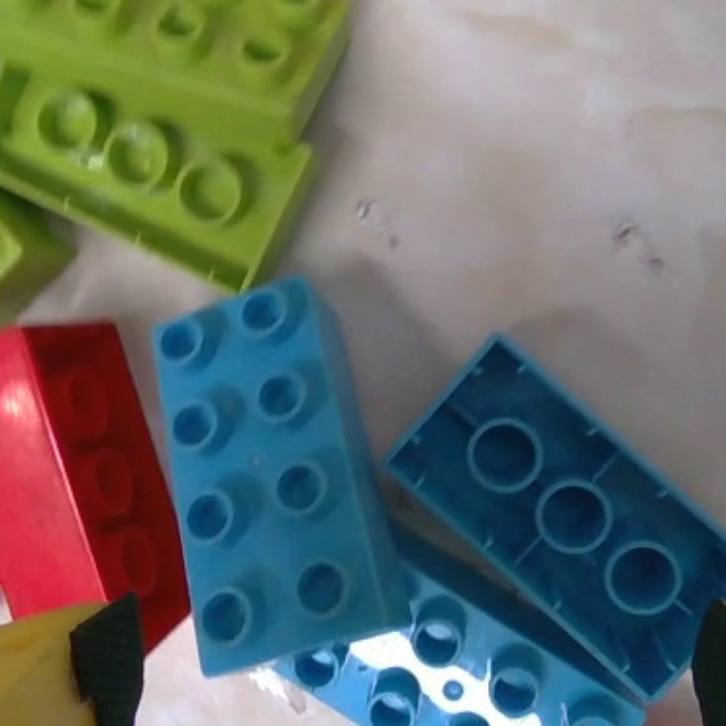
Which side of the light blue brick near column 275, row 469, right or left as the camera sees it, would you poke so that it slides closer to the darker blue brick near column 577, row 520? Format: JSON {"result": "left"}
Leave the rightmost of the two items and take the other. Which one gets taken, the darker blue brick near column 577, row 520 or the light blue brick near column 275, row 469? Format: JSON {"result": "the light blue brick"}
